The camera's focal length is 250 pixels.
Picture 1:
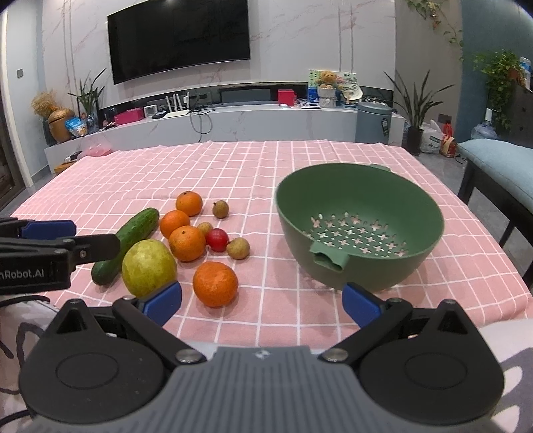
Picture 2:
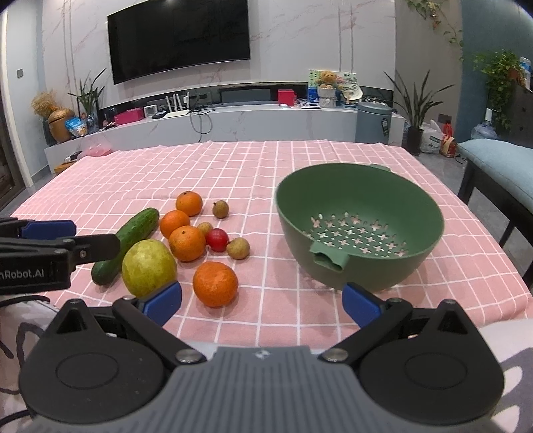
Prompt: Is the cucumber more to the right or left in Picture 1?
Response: left

